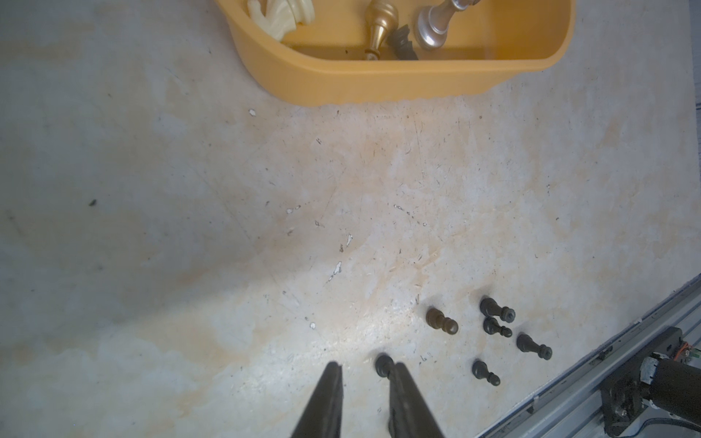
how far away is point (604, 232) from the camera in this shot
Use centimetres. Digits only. 31.1
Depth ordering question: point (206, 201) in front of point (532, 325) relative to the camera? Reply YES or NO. YES
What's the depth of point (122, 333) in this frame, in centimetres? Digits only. 13.8
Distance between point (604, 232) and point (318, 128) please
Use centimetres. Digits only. 37.4
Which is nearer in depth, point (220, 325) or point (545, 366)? point (220, 325)
